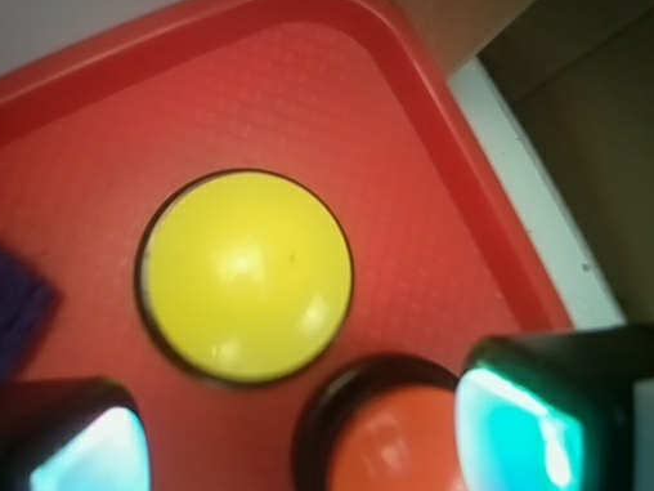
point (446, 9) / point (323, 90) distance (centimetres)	6.1
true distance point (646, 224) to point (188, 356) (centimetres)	21.9
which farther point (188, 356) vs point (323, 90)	point (323, 90)
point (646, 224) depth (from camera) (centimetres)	20.5
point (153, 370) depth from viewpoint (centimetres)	16.1
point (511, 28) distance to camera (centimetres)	21.9
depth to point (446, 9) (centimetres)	17.2
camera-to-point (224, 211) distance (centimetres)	13.9
